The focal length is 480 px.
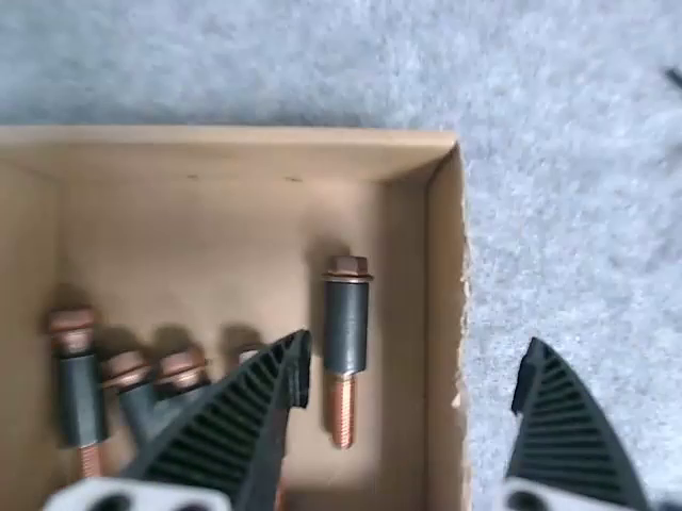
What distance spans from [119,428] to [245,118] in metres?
0.137

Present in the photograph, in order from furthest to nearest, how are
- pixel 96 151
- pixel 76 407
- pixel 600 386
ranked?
1. pixel 600 386
2. pixel 76 407
3. pixel 96 151

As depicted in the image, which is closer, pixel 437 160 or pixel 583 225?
pixel 437 160

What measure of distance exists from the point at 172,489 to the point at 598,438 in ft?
0.238

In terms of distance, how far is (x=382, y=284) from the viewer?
7.99 inches

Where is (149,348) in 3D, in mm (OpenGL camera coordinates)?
(-84, -38, -200)

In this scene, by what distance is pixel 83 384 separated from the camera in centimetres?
18.3

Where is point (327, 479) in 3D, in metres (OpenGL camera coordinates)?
(-0.011, -0.092, -0.199)

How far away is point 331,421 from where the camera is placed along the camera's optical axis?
198 millimetres

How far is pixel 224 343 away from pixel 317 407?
47mm

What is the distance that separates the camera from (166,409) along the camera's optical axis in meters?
0.184

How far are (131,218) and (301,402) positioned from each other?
127 mm

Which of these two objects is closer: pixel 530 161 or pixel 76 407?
pixel 76 407

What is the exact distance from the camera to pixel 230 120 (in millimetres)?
205

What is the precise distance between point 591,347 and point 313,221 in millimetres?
129

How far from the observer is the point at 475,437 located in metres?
0.202

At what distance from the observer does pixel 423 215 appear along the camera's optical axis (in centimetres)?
20.4

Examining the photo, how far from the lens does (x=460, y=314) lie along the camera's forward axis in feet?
0.506

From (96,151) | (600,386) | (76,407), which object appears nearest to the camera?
(96,151)

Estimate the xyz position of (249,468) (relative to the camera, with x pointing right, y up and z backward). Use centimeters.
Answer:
(-1.8, -3.7, -8.4)

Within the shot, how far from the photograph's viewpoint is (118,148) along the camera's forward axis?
0.515 feet

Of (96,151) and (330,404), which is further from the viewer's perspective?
(330,404)

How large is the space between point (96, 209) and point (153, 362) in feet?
0.224
